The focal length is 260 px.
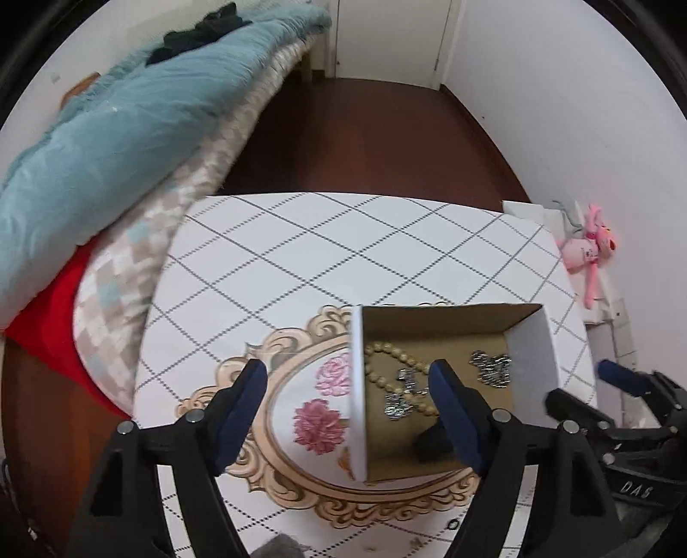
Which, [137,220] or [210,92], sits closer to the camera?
[137,220]

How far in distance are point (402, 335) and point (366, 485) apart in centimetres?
14.0

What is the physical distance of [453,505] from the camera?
16.9 cm

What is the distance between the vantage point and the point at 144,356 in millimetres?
210

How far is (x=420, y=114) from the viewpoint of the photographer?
132.8 centimetres

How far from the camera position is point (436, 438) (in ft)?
0.568

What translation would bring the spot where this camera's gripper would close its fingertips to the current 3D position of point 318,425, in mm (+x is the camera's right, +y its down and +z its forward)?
(-23, 79, 72)

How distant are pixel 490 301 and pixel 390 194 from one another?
0.791m

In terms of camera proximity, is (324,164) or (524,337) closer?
(524,337)

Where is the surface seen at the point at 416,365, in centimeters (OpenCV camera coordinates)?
(6.4, 6.6, 22.5)

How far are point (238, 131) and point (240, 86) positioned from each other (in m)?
0.100

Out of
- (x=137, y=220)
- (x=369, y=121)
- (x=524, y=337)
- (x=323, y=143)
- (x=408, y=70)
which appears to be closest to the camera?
(x=524, y=337)

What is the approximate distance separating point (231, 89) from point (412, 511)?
64.0cm

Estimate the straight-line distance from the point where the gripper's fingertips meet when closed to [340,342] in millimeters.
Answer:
107

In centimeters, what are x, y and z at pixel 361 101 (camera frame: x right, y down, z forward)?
(9.9, -121.0, 134.9)

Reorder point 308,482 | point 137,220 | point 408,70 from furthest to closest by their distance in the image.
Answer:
point 408,70
point 137,220
point 308,482

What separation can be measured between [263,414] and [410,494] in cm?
14.9

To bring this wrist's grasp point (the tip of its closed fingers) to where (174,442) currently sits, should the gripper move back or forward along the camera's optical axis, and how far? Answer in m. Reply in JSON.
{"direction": "back", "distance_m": 0.074}

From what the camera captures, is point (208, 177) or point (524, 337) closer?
point (524, 337)

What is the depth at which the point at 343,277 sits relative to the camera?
0.268m

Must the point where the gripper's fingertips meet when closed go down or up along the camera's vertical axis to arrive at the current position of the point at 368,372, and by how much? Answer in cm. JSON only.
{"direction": "down", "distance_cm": 3.5}

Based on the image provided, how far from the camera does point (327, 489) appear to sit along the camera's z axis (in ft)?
0.580

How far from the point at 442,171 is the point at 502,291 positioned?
3.258ft

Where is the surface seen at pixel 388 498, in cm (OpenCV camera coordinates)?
(3.7, 17.9, 17.5)

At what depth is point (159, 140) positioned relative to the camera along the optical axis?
243 mm

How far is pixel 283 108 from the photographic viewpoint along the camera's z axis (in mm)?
1253

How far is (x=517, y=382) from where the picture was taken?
0.708ft
